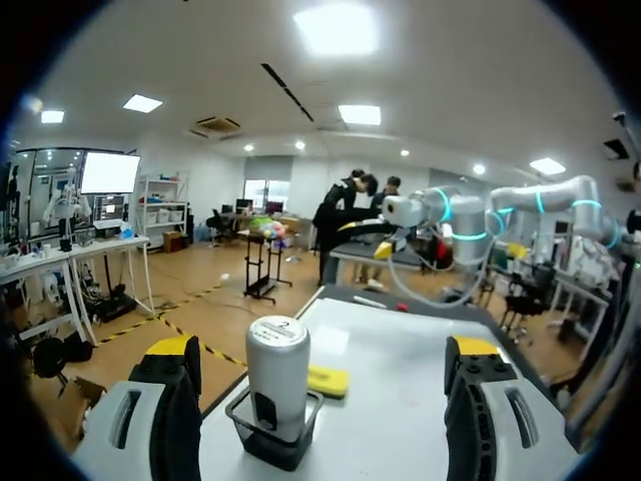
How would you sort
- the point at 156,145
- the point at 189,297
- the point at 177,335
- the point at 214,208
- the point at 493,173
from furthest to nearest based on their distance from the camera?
the point at 214,208
the point at 493,173
the point at 156,145
the point at 189,297
the point at 177,335

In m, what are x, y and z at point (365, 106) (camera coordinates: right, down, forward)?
(0.555, -1.998, 2.480)

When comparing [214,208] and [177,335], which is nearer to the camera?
[177,335]

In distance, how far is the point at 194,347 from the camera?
0.08 m

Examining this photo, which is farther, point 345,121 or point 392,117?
point 345,121

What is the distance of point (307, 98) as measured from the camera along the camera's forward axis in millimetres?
2422

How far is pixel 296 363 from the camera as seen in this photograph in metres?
0.13

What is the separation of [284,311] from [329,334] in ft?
5.71

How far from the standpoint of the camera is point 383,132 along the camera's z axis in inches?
130.51

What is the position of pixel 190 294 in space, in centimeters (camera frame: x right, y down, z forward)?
(-155.4, 52.9, 205.3)

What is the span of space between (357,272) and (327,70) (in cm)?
308.1

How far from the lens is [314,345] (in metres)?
0.43

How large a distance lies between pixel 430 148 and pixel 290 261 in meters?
3.63

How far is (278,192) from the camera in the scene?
511.2cm

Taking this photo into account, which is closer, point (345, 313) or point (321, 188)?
point (345, 313)

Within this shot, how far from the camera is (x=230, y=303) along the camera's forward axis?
2.07m

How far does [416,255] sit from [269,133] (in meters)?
3.72

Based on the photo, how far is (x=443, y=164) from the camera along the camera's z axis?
430.3cm

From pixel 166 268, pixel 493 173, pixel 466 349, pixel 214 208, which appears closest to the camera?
pixel 466 349

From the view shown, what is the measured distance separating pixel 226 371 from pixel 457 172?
5.85 metres

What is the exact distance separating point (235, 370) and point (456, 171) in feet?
17.78

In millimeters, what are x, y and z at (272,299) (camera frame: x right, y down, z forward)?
(-594, 574, 2299)

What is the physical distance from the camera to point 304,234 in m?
4.92
